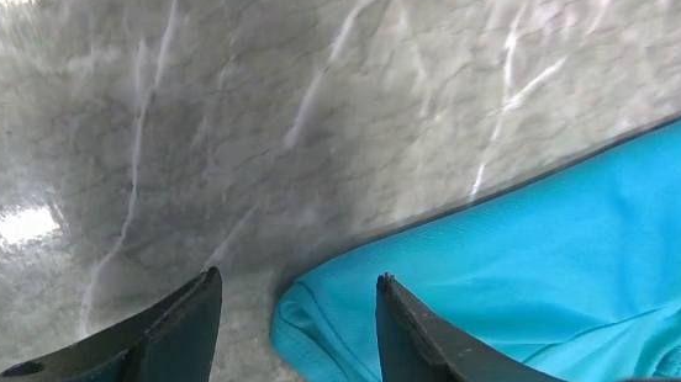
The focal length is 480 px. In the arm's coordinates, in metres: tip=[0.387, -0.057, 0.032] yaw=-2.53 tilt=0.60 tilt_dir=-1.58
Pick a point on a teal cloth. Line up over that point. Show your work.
Teal cloth: at (580, 272)
Going straight down, the gripper lands at: (278, 257)
Error right in the picture ≈ 0.143 m
Error up in the picture ≈ -0.031 m
Picture right, in the arm's axes = (cos(yaw), sin(yaw)) = (cos(-2.53), sin(-2.53)) = (-0.819, -0.574)
Picture up, in the arm's axes = (-sin(yaw), cos(yaw)) = (0.574, -0.819)
Move = error right × picture right + error up × picture up = 0.143 × (-0.819, -0.574) + (-0.031) × (0.574, -0.819) = (-0.135, -0.057) m
Target = tip + move = (0.387, -0.057) + (-0.135, -0.057) = (0.252, -0.114) m
Distance to move = √((-0.135)² + (-0.057)²) = 0.147 m
Lined up already (within 0.02 m)? 0.147 ≥ 0.02, so no
